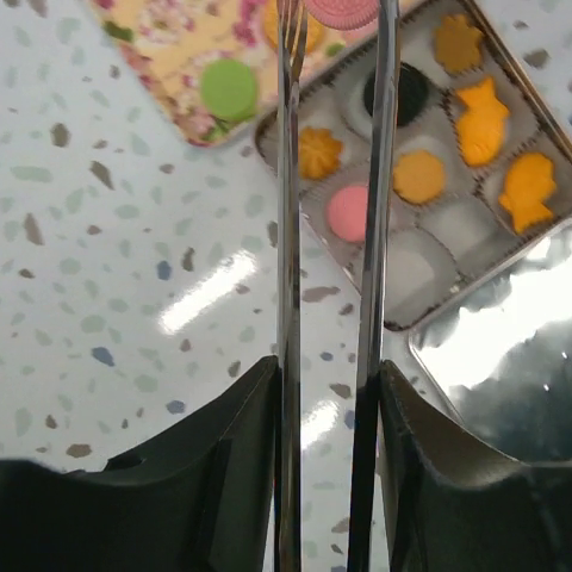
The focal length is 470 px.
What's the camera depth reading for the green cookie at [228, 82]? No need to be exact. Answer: 36 centimeters
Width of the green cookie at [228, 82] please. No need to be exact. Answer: 4 centimeters
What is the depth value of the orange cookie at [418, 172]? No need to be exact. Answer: 35 centimeters
